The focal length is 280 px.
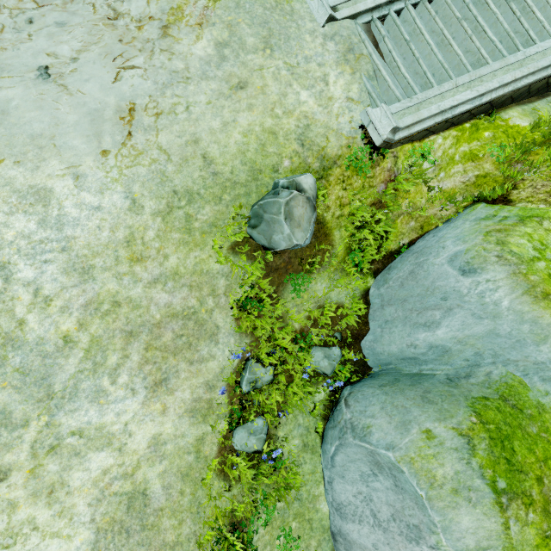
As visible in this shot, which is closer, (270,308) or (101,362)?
(101,362)

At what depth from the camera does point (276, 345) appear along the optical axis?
533 centimetres

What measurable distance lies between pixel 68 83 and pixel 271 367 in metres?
5.63

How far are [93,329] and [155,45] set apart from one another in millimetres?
4666

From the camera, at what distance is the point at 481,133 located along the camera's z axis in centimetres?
585

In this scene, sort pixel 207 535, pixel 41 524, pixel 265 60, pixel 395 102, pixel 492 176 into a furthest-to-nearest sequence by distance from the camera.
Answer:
pixel 492 176
pixel 395 102
pixel 265 60
pixel 207 535
pixel 41 524

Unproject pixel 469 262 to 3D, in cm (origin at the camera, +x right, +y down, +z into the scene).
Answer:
(313, -22, 444)

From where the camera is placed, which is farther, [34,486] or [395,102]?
[395,102]

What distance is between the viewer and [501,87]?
5.34m

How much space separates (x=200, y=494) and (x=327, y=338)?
135 inches

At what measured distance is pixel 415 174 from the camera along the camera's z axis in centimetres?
557

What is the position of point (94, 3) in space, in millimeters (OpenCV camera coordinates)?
(-3006, -4520, 4570)

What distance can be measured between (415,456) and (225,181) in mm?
4955

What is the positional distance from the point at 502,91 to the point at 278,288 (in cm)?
586

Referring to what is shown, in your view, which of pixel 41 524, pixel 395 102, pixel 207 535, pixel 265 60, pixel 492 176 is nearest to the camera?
pixel 41 524

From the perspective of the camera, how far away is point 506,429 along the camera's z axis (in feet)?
11.9

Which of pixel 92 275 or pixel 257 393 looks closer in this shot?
pixel 92 275

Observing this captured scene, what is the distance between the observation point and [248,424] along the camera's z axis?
4.89 m

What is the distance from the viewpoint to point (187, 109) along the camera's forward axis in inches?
179

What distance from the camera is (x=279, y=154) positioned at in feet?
16.2

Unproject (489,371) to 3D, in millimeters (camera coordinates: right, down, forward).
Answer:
(3267, 1466, 4207)

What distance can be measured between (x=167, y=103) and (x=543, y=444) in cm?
738

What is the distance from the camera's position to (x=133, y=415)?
4359mm
